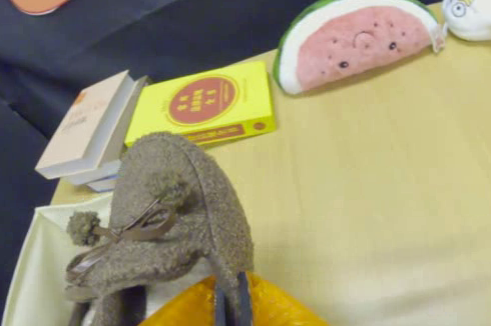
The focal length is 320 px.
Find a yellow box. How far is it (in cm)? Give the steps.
Location: (211, 106)
Edge pixels: (130, 123), (270, 94)
Apparent size = √((270 - 130)² + (123 - 94)²) = 143 px
Actual size ≈ 26.2 cm
Distance = focal length · actual size / apparent size = 320 · 26.2 / 143 = 58.6 cm
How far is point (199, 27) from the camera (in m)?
0.789
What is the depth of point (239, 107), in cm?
53.8
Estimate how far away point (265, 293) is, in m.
0.120
